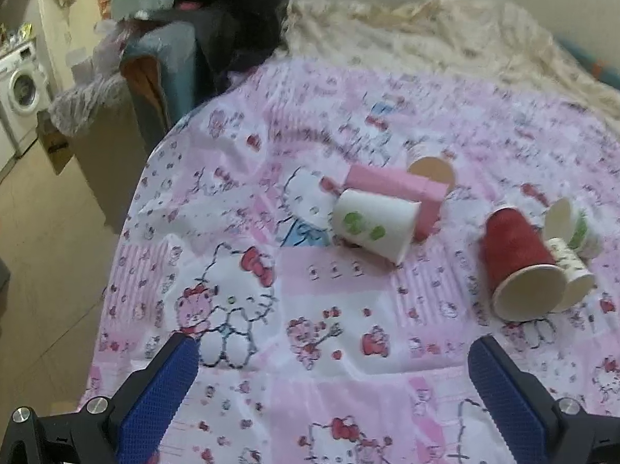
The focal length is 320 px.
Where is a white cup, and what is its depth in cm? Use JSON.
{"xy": [377, 223], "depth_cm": 31.1}
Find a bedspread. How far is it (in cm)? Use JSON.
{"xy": [334, 422], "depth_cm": 23.0}
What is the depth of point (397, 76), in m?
0.754
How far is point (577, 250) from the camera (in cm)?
33.3
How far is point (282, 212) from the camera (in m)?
0.377
